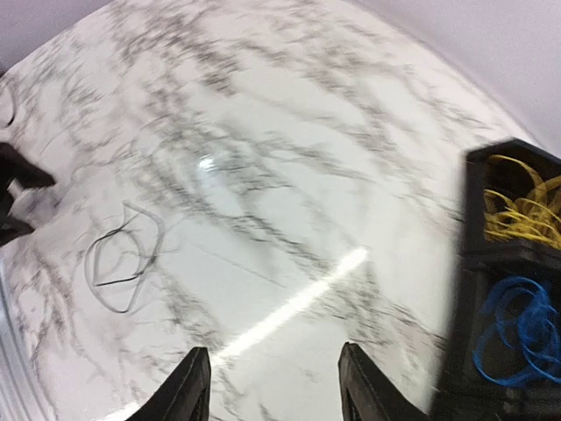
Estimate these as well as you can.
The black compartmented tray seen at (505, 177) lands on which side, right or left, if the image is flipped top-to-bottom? Right.
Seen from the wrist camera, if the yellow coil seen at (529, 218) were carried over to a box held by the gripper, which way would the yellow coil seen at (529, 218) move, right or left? Left.
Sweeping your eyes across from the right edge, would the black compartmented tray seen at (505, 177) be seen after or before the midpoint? Before.
